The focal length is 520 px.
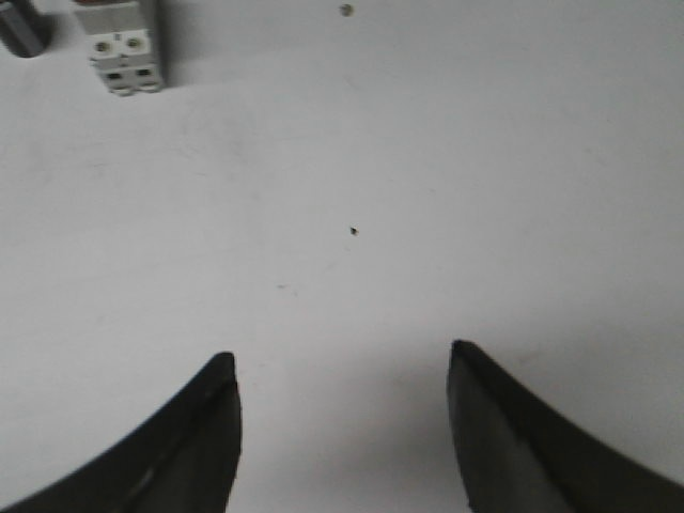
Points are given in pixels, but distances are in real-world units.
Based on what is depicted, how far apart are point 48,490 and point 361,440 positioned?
0.26m

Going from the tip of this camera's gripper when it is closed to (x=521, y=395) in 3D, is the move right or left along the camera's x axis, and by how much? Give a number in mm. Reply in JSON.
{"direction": "right", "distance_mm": 28}

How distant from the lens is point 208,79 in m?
0.36

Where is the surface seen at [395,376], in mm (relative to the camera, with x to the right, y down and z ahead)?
(35, 80, 320)

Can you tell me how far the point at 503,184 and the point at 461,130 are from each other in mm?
48

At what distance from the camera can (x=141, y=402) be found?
304mm

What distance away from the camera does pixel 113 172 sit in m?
0.34

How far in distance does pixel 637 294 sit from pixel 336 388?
0.21 meters

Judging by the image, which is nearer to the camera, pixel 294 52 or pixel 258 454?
pixel 258 454

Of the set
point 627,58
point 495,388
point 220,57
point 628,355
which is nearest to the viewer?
point 495,388

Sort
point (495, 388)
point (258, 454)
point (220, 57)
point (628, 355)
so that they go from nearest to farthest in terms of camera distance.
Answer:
1. point (495, 388)
2. point (258, 454)
3. point (628, 355)
4. point (220, 57)

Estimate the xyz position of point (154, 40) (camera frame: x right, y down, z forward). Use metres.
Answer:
(-0.117, -0.130, 0.338)

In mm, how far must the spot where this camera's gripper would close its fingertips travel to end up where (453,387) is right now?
22

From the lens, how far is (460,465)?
0.11 meters

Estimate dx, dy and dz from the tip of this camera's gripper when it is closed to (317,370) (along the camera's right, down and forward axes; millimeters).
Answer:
(-15, 44, 201)

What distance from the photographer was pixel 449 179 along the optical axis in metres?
0.36

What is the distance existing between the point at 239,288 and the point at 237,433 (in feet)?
0.73

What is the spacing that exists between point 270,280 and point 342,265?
0.151 feet

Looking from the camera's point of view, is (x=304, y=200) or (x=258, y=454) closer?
(x=258, y=454)

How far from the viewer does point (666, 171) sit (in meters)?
0.37

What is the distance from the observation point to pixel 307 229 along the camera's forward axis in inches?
13.35

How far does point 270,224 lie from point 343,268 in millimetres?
55

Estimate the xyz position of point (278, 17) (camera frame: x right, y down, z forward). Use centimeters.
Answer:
(-4.3, -16.2, 37.8)

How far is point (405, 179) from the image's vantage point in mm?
355

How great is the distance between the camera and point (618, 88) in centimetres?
38.7

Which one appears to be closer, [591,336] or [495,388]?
[495,388]

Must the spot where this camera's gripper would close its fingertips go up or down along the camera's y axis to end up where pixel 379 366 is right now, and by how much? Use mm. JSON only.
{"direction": "down", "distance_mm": 42}
